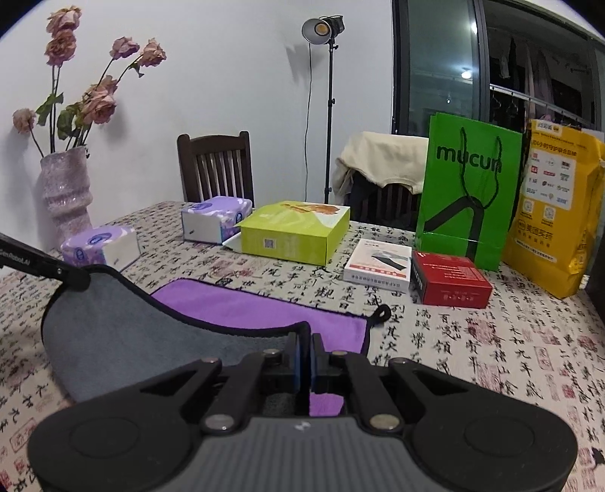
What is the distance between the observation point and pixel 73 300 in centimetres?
20.3

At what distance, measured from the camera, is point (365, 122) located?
1642 millimetres

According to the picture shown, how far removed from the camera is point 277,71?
1292mm

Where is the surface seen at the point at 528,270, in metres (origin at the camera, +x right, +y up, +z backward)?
(0.435, 0.005, -0.416)

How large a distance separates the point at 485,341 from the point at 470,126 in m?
0.344

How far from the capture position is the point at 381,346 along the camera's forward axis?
0.282 metres

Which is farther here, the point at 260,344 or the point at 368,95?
the point at 368,95

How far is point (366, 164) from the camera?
1216 mm

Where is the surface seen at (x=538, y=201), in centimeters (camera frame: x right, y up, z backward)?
(42.0, 12.7, -36.1)

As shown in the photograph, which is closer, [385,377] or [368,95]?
[385,377]

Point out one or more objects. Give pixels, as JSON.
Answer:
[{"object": "vase", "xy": [65, 193]}]

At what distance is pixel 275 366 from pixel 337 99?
1.950 meters

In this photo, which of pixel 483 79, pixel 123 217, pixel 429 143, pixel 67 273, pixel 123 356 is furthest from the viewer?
pixel 483 79

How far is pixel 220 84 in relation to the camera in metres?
0.959

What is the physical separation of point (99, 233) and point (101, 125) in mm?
445

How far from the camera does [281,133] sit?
1.493 m

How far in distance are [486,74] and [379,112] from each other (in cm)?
86.3

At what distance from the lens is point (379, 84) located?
1.505 meters
